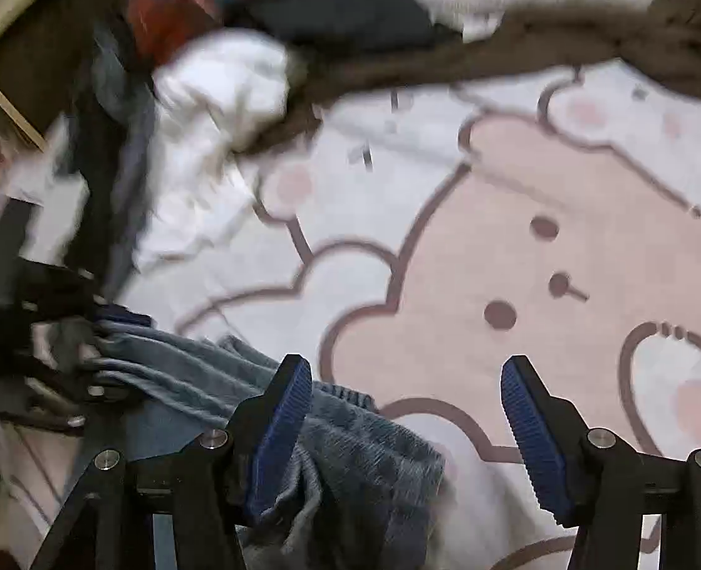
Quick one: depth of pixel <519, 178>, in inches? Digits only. 11.6
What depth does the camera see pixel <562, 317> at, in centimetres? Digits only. 24.2
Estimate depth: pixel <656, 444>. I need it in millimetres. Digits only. 186
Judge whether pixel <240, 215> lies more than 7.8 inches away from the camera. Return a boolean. true
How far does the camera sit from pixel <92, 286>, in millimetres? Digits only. 250
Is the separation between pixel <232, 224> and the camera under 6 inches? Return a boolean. false
